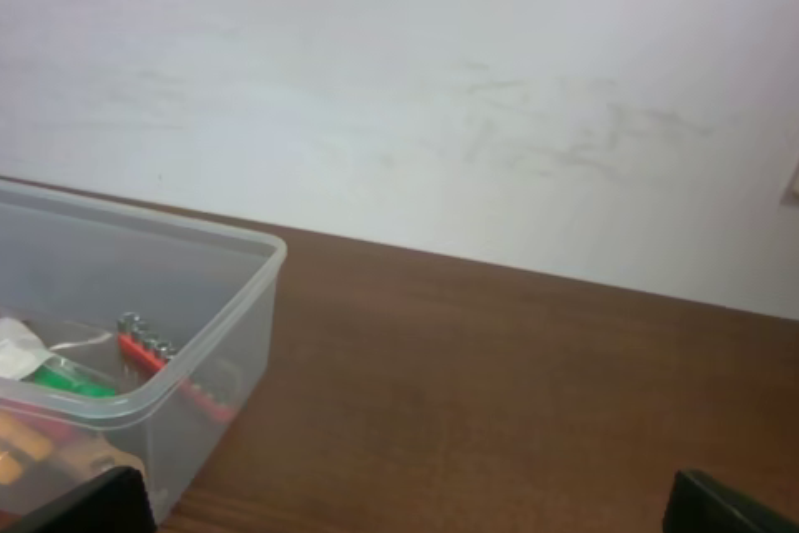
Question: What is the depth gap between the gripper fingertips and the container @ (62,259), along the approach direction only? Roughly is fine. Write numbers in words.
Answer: thirty centimetres

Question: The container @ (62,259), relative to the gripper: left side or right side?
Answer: left

